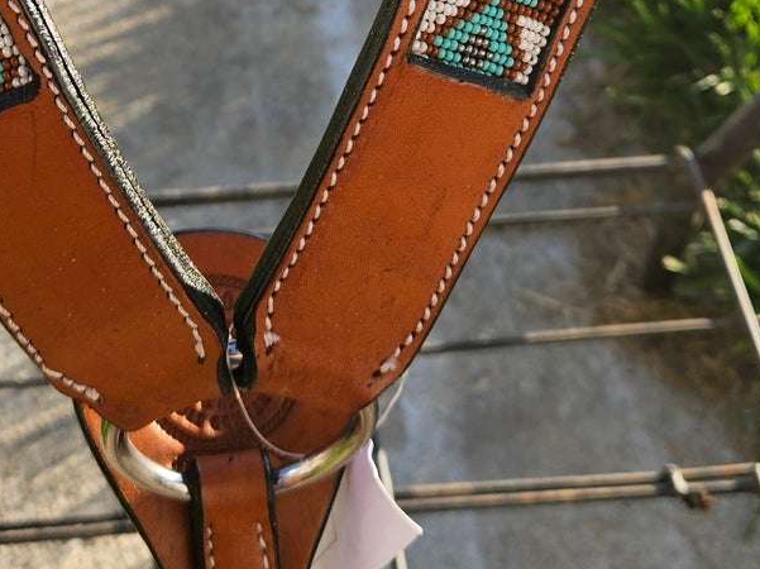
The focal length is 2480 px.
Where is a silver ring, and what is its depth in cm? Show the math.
Pixel: (176, 482)
Edges: (110, 464), (357, 453)
Size in the image = sqrt((357 - 110)^2 + (464 - 453)^2) = 247 px
Physical size ≈ 6.0 cm
Depth = focal length * physical size / size in the image = 2480 * 6.0 / 247 = 60.2 cm
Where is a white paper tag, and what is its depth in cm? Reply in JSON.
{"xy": [354, 540], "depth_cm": 63.7}
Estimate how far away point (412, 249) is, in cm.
56.8
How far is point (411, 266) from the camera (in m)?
0.569
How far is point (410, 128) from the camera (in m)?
0.561
